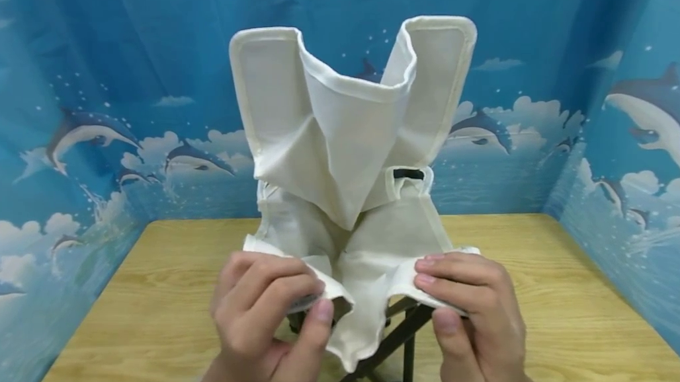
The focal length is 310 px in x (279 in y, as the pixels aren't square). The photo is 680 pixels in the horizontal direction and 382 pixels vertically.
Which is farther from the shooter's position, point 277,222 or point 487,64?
point 487,64

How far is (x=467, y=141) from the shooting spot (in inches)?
26.45

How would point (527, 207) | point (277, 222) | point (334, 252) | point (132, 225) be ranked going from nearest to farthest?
point (277, 222), point (334, 252), point (132, 225), point (527, 207)

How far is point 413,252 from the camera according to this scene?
0.370 m

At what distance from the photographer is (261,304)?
0.661 ft

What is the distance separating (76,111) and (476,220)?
884 mm

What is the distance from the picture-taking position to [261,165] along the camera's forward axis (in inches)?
11.70

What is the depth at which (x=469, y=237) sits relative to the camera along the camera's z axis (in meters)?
0.744

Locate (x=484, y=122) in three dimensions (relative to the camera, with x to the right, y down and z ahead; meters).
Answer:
(0.282, -0.149, 0.646)

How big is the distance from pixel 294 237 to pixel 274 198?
57mm

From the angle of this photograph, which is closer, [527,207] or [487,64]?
[487,64]

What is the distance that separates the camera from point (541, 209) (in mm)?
846

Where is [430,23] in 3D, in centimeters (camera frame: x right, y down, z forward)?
(6.9, -14.4, 25.0)

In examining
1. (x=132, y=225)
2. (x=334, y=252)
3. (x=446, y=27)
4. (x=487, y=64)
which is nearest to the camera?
(x=446, y=27)

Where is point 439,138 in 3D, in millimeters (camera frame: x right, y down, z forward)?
(95, -56, 314)

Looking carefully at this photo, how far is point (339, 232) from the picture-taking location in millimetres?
420

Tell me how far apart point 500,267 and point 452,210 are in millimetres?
583

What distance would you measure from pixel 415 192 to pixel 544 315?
0.443 meters

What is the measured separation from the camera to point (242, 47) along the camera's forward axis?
249 mm

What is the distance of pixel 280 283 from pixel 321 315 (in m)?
0.045

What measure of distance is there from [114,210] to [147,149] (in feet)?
0.515

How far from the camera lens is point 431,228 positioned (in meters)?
0.350
